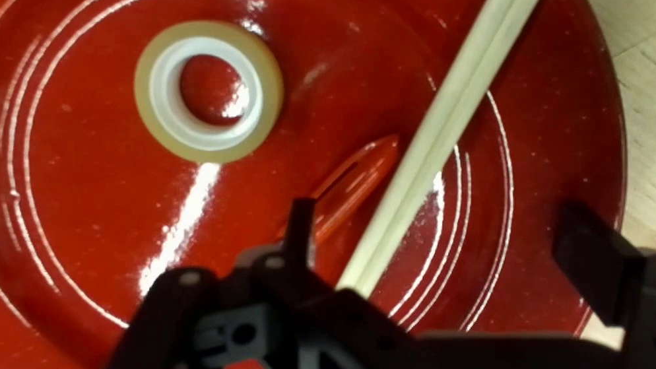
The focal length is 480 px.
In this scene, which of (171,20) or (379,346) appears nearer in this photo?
(379,346)

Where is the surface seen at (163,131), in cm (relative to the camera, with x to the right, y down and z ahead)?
(-5.3, -1.7, 15.7)

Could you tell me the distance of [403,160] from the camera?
0.16 m

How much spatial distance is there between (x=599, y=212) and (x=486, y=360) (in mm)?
89

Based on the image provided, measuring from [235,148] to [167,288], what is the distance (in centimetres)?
6.3

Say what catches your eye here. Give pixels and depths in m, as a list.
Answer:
- red plate (90, 127): 0.167 m
- pale chopsticks (453, 107): 0.145 m

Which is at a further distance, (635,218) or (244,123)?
(635,218)

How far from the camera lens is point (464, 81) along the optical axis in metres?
0.14

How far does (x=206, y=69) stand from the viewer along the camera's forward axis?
156 millimetres

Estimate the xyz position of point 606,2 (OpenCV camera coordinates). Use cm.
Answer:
(9.0, -5.9, 15.1)

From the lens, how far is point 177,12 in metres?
0.15

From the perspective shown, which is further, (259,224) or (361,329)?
(259,224)

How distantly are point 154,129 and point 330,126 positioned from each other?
0.187ft

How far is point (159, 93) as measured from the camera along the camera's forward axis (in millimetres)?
153

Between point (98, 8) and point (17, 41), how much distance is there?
2.8cm

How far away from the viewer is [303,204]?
150 mm

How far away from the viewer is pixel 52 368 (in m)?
0.19

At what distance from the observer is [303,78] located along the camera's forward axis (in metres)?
0.16
